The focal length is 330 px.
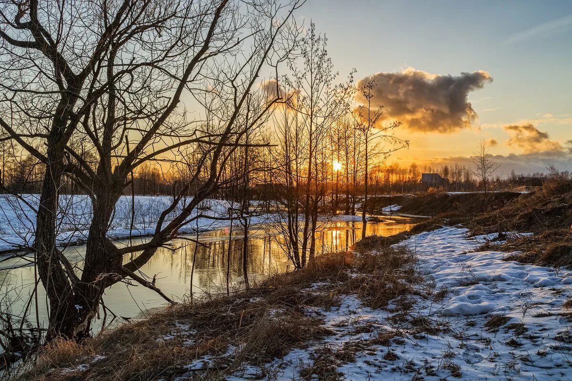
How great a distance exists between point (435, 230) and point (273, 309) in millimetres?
11440

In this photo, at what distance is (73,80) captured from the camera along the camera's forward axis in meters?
4.60

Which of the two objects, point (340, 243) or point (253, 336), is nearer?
point (253, 336)

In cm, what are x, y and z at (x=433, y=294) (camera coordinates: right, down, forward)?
(214, 152, 484)

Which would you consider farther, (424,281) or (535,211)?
(535,211)

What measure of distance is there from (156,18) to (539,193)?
15.8m

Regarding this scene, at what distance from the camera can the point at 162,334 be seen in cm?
399

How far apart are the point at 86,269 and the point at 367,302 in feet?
14.4

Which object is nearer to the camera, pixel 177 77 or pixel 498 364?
pixel 498 364

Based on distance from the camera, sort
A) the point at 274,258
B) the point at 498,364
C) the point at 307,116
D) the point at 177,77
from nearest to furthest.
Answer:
1. the point at 498,364
2. the point at 177,77
3. the point at 307,116
4. the point at 274,258

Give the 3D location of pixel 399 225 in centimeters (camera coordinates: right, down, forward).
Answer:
(812, 249, 2373)

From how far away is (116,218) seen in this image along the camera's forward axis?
22.8 m

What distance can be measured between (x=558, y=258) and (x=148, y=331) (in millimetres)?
6221

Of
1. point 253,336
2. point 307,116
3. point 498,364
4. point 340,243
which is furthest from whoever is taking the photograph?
point 340,243

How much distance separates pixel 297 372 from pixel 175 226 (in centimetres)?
348

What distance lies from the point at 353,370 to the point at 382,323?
128 centimetres

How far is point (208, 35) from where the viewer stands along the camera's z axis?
5215mm

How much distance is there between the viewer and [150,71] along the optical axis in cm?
481

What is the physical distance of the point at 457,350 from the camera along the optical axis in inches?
121

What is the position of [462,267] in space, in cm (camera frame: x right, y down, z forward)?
(321, 140, 606)

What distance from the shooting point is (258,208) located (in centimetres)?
782

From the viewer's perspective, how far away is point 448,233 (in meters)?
12.3

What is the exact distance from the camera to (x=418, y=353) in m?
3.04
